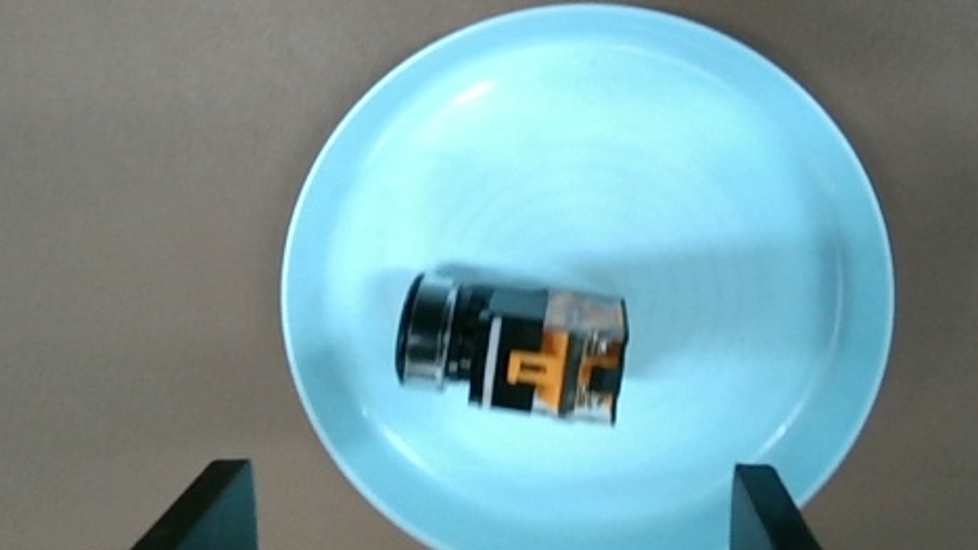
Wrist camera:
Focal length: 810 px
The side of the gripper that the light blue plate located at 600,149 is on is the right.
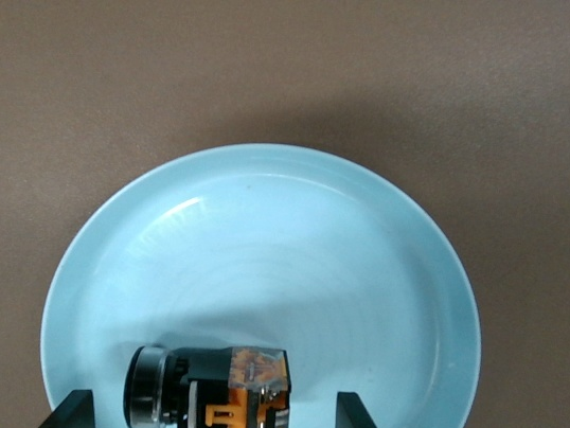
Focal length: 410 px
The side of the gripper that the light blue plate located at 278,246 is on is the right.
